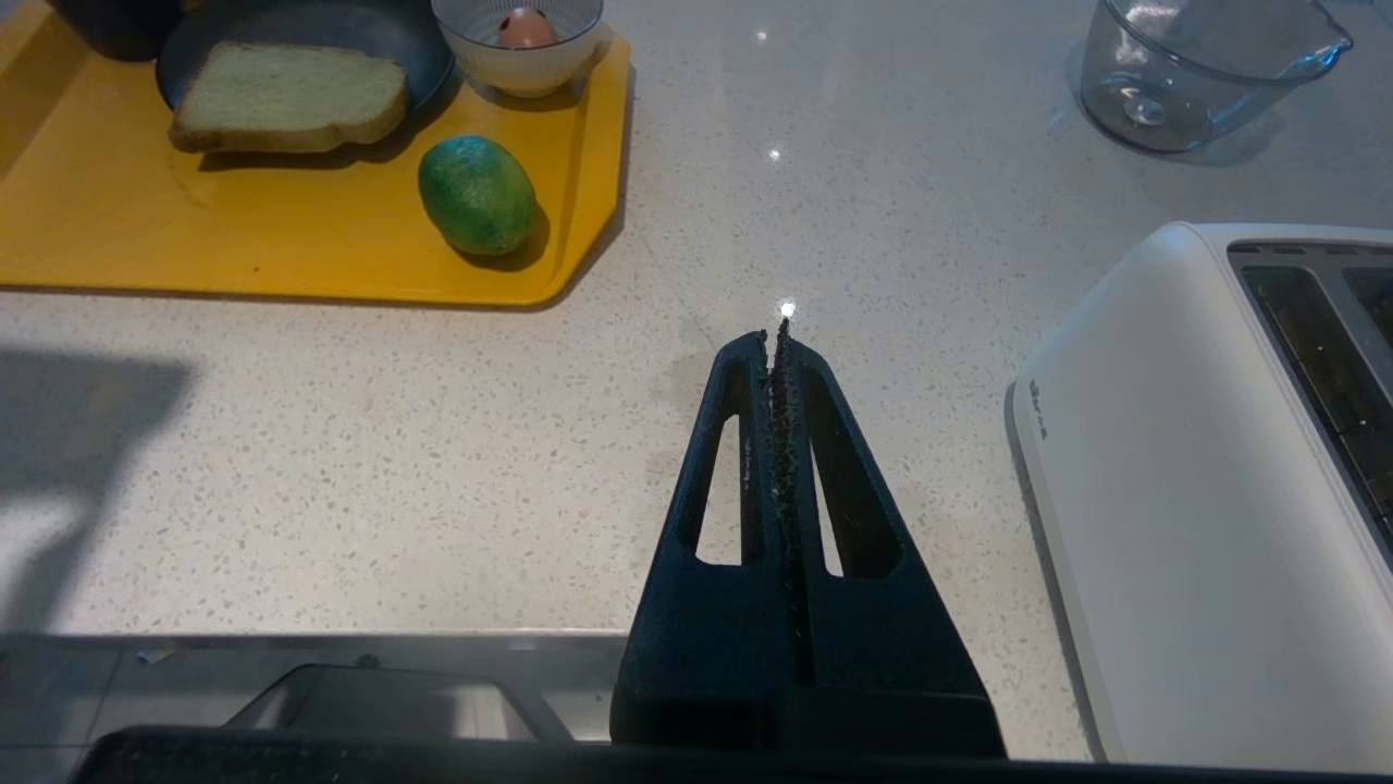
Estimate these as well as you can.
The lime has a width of 5.8cm.
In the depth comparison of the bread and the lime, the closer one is the lime.
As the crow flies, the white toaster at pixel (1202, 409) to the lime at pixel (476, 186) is 35.7cm.
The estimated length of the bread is 13.7cm.
